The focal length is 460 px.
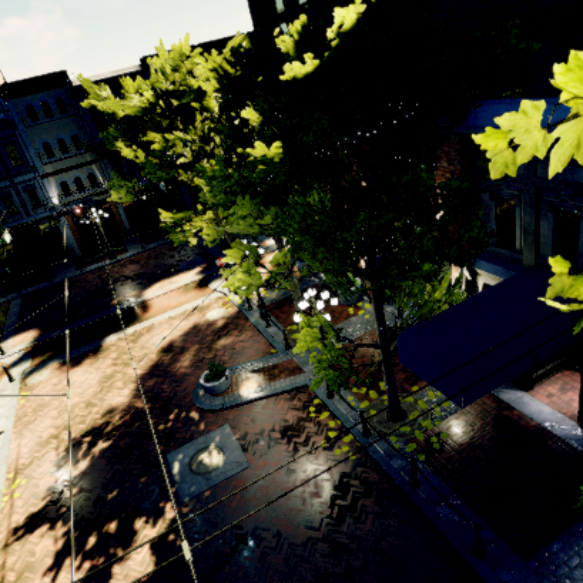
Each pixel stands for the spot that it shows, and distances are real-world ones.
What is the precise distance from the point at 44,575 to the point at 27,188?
27.6m

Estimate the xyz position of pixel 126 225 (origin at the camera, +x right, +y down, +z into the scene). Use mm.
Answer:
(-12816, -5116, 35027)

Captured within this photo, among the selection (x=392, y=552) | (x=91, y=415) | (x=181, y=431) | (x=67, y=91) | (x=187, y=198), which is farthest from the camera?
(x=187, y=198)

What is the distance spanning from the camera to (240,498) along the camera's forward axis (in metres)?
12.2

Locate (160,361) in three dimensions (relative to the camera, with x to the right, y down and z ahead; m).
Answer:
(-5.43, 2.86, 18.88)

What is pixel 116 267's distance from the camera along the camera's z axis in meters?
30.4

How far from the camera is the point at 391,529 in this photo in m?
10.5

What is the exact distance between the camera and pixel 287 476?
1242 centimetres

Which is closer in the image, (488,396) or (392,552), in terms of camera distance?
(392,552)

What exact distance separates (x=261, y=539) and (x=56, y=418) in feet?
33.2

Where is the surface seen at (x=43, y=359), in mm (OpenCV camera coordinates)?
(-11565, 3161, 21227)

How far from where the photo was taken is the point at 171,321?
71.4ft

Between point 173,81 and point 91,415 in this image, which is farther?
point 173,81

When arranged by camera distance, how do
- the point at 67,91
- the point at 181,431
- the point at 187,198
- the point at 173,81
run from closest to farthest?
the point at 181,431 < the point at 173,81 < the point at 67,91 < the point at 187,198

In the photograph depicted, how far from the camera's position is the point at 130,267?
2974 centimetres

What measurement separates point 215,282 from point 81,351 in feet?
24.0

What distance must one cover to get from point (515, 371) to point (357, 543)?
517 centimetres

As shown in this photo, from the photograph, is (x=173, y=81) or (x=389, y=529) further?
(x=173, y=81)

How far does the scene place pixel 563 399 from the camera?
12.5 meters

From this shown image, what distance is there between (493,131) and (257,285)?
1463cm

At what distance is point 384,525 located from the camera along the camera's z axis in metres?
10.6

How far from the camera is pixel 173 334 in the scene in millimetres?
20634

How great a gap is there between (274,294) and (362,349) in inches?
256
